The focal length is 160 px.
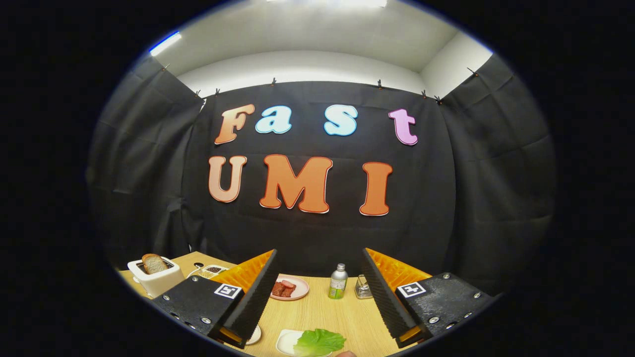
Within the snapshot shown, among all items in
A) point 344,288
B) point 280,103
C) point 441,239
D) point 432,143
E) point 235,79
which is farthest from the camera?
point 235,79

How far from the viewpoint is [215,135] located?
89.3 centimetres

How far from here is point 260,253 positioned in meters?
0.776

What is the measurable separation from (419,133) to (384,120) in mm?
236

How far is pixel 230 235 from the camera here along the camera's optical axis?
812 millimetres

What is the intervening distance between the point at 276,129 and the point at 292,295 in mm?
928

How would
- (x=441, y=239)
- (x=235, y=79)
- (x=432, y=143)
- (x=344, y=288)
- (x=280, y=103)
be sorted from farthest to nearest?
(x=235, y=79) > (x=280, y=103) > (x=432, y=143) > (x=441, y=239) > (x=344, y=288)

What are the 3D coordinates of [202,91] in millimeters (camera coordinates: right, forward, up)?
(-1217, 1030, 1096)

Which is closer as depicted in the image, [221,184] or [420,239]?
[420,239]

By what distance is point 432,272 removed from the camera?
653 mm

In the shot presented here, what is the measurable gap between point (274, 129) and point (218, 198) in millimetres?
576

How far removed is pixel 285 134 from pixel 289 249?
0.702 meters

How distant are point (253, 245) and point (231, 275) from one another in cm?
83.4

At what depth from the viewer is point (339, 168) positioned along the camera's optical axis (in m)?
0.783

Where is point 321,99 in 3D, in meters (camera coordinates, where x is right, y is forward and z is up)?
(-0.004, 0.850, 0.588)

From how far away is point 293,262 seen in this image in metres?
0.749

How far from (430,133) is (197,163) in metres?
1.540

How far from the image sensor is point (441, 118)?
766mm

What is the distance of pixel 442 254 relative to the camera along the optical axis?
663mm

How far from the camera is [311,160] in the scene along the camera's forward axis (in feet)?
2.612

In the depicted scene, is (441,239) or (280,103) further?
(280,103)

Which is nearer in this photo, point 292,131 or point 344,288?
point 344,288

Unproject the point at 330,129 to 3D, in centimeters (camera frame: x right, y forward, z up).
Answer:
(4.6, 81.4, 33.9)
